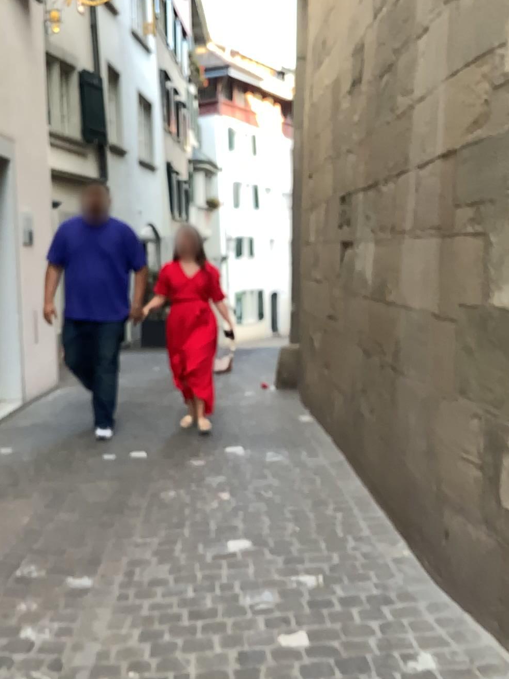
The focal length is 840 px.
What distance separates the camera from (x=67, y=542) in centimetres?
370

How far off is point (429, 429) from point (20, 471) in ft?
8.51

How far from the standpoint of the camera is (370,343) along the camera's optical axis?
174 inches

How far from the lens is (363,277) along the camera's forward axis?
469cm

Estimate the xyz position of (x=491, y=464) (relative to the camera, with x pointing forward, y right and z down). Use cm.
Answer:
(270, 75, 40)

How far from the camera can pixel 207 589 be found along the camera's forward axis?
3139mm

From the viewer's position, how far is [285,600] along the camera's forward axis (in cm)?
300

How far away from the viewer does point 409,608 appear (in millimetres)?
2893

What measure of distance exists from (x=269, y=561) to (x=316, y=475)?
1.44m

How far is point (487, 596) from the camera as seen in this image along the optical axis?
2702 millimetres

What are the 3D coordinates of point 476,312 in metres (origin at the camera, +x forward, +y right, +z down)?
(2.82, 0.74, -0.09)

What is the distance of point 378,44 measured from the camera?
4456 mm

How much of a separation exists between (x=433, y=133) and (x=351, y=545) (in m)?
1.71

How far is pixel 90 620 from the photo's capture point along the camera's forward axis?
2.90 metres

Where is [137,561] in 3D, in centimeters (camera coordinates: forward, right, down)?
(345, -48, 91)
